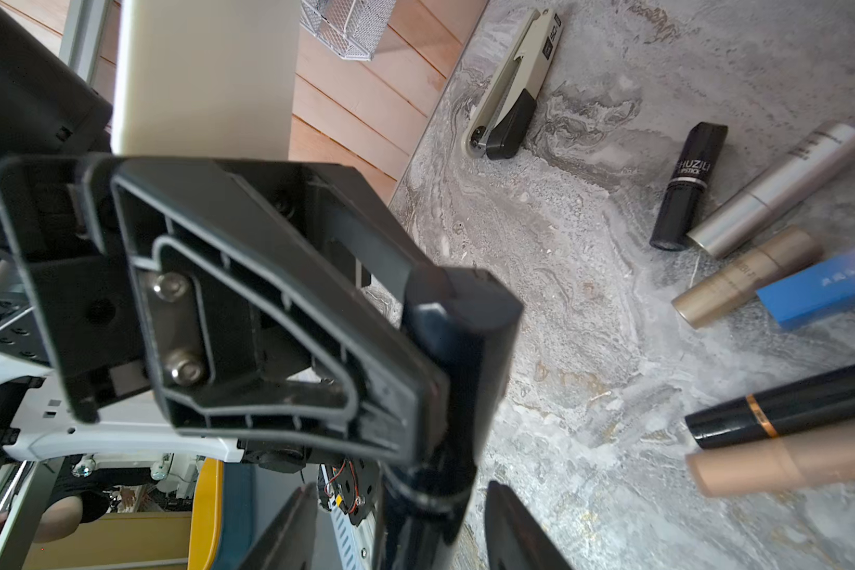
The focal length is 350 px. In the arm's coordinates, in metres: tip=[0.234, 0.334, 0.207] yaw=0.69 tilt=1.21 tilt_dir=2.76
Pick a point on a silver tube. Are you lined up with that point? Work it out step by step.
Silver tube: pixel (817, 167)
Spot straight below the gripper: (683, 513)
Gap right in the image ≈ 0.112 m
Gap up in the image ≈ 0.146 m
Image right, in the arm's axes = (cos(yaw), sin(yaw)) = (cos(0.69), sin(0.69)) = (0.771, 0.637)
Image up, in the arm's axes = (-sin(yaw), cos(yaw)) = (-0.637, 0.771)
Move = gap right × image right + gap up × image up = 0.112 × (0.771, 0.637) + 0.146 × (-0.637, 0.771) = (-0.007, 0.184) m
New position = tip + move = (0.234, 0.334) + (-0.007, 0.184) = (0.227, 0.518) m
Length of the move = √((-0.007)² + 0.184²) = 0.184 m
Lined up (within 0.02 m)? 0.184 ≥ 0.02, so no
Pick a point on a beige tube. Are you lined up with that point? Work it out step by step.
Beige tube: pixel (811, 466)
Spot straight below the gripper: (683, 513)
Gap right in the image ≈ 0.060 m
Gap up in the image ≈ 0.018 m
Image right, in the arm's axes = (cos(yaw), sin(yaw)) = (cos(0.69), sin(0.69)) = (0.771, 0.637)
Image up, in the arm's axes = (-sin(yaw), cos(yaw)) = (-0.637, 0.771)
Move = gap right × image right + gap up × image up = 0.060 × (0.771, 0.637) + 0.018 × (-0.637, 0.771) = (0.035, 0.052) m
New position = tip + move = (0.234, 0.334) + (0.035, 0.052) = (0.269, 0.386) m
Length of the move = √(0.035² + 0.052²) = 0.063 m
Lined up (within 0.02 m)? 0.063 ≥ 0.02, so no
